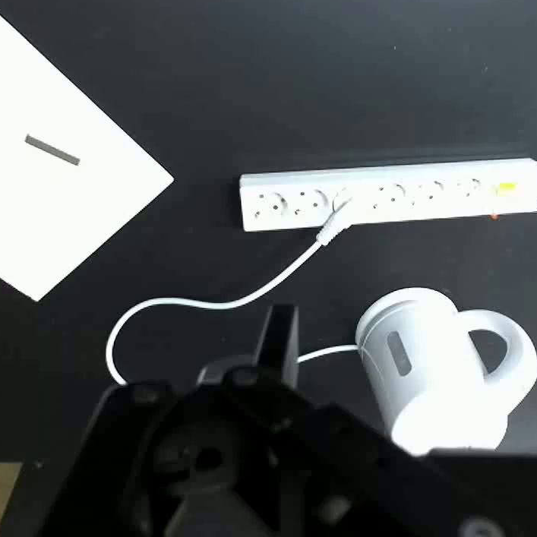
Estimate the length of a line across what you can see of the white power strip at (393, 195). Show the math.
Real size ≈ 5.9 cm
Opposite edges: (392, 166), (395, 221)
Size in the image = √((395 − 392)² + (221 − 166)²) = 55 px
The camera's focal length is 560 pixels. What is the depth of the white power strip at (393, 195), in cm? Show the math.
Distance = focal length × real size / size in the image = 560 × 5.9 / 55 = 60.1 cm
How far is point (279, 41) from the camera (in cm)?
52.6
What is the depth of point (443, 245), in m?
0.665
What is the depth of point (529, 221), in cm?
66.7
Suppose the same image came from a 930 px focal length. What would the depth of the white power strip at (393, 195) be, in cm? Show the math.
Distance = focal length × real size / size in the image = 930 × 5.9 / 55 = 99.8 cm
